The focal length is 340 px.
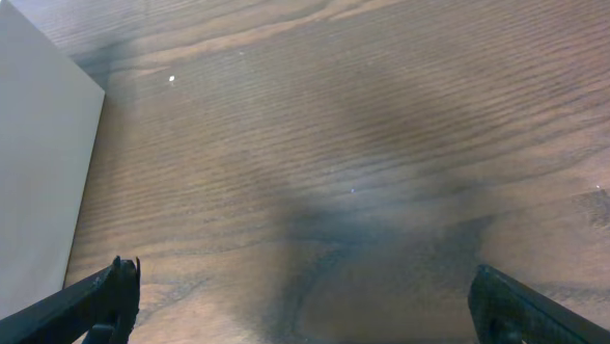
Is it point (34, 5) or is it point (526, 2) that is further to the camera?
point (34, 5)

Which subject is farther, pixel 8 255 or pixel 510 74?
pixel 510 74

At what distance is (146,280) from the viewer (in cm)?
19.7

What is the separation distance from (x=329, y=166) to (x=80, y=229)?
170mm

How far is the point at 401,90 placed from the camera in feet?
0.729

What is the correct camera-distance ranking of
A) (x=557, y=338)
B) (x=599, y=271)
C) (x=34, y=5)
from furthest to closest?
(x=34, y=5) > (x=599, y=271) > (x=557, y=338)

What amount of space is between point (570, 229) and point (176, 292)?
20.8cm

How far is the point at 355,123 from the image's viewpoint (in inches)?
8.57

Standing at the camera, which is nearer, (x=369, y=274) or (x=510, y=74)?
(x=369, y=274)

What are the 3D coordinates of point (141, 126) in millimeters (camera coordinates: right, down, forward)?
(-125, -35, 254)

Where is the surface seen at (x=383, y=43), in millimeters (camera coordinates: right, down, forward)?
(57, -94, 245)

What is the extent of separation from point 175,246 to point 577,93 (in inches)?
10.05

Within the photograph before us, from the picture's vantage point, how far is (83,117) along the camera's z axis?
24.4 cm

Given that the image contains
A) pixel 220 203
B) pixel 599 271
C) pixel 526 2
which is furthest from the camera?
pixel 526 2

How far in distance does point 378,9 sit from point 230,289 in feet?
0.750

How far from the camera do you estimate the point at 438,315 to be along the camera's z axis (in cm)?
15.9

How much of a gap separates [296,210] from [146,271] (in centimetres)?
9.6

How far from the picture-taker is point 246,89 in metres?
0.250

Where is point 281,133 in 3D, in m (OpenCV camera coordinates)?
(-0.016, -0.026, 0.225)

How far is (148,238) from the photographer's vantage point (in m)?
0.209

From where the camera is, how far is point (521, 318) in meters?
0.073

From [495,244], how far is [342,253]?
76mm

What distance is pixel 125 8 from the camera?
0.336 metres
